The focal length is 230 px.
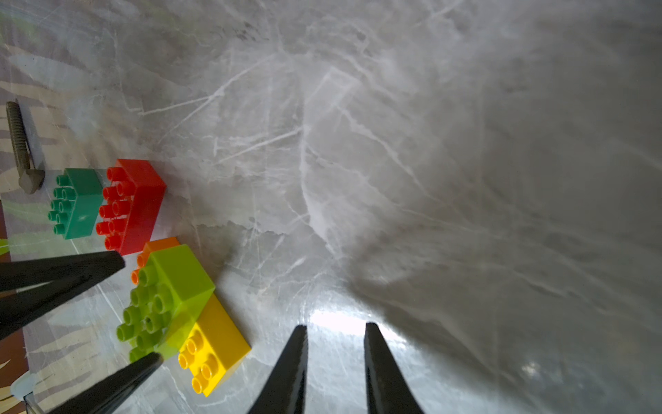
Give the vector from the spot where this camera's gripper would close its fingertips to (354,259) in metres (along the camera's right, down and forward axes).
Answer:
(0.011, -0.027, 0.015)

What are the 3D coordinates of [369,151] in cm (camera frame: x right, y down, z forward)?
(1.8, -2.2, 10.1)

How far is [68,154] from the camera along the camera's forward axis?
25.5 cm

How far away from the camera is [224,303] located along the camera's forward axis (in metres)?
0.157

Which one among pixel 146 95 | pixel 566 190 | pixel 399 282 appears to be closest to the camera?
pixel 566 190

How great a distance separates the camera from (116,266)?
0.128 metres

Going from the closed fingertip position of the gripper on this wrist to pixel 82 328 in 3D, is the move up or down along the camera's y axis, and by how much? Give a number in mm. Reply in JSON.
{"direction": "down", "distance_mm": 90}

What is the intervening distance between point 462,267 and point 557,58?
70 millimetres

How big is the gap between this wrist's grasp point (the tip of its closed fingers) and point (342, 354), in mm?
31

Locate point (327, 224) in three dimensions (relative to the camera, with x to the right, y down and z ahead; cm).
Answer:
(-0.1, 0.8, 11.5)

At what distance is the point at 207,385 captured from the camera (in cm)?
13.9

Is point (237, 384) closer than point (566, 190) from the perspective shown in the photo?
No

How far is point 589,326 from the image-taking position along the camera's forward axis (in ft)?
0.245

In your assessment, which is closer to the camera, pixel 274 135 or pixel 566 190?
pixel 566 190

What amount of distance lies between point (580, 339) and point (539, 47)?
0.292 ft

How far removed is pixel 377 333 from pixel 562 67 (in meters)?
0.101

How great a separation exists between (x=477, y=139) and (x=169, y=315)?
15.7 centimetres

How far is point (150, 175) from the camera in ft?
0.569

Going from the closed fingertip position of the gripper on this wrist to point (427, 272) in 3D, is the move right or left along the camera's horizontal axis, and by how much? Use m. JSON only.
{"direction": "right", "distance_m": 0.040}

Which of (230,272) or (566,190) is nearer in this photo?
(566,190)

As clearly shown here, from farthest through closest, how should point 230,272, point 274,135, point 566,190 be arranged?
point 230,272, point 274,135, point 566,190

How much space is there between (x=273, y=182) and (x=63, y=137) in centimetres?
29.9

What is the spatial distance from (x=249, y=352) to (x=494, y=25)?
19.1 centimetres

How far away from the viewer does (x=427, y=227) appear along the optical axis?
0.094 m

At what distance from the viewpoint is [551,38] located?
72 mm

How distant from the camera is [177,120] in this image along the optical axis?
161 millimetres

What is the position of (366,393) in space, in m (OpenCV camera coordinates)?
(0.018, 0.085, 0.114)
